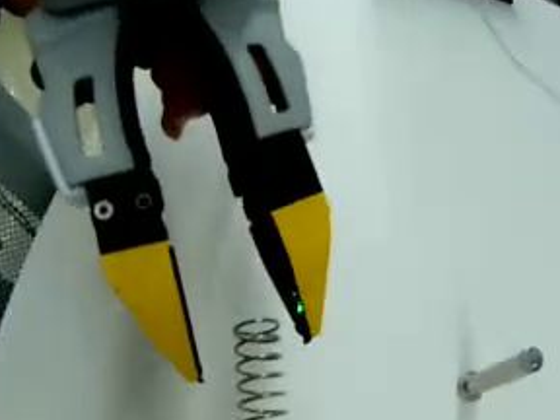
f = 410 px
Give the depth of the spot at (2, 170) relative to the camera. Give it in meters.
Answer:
0.223 m.
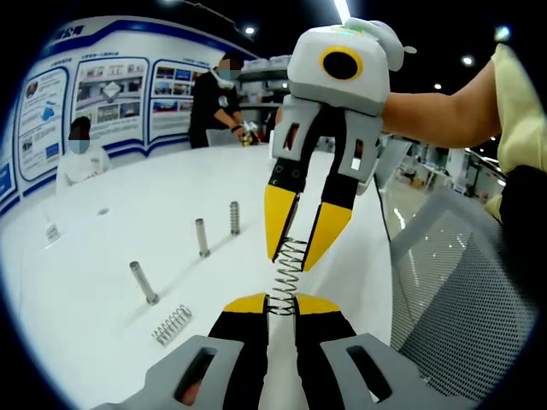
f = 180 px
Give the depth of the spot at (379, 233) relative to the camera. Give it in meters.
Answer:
0.350 m.
